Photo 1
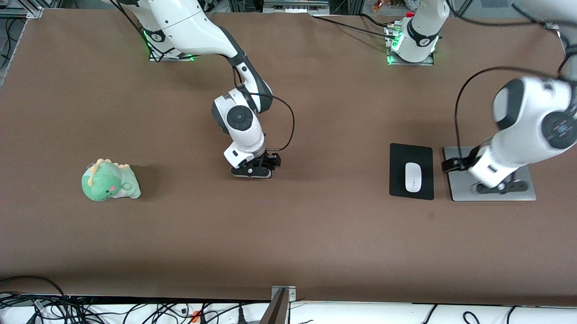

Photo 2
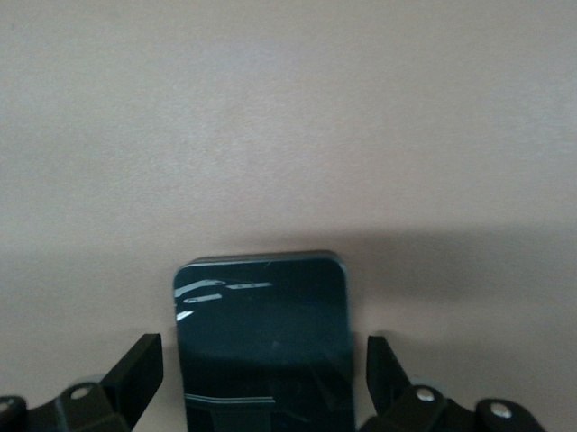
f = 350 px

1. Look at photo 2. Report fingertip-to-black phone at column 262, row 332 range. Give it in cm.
2.7 centimetres
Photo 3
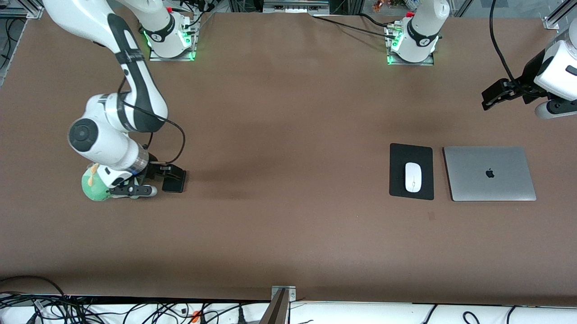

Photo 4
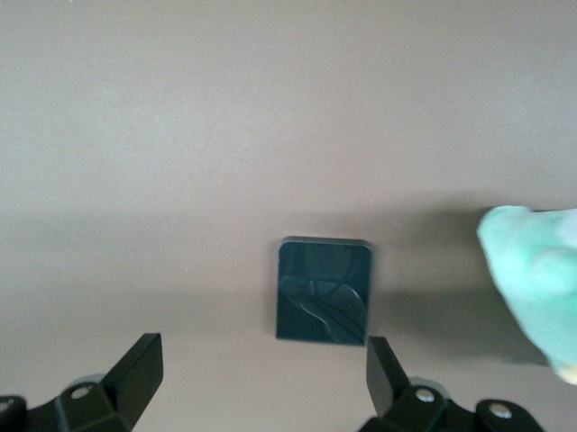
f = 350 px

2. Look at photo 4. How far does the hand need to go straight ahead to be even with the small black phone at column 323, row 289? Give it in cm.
11.1 centimetres
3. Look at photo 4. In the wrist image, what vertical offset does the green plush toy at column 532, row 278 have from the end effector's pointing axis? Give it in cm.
up 2.4 centimetres
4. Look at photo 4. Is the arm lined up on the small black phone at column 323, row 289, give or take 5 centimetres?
yes
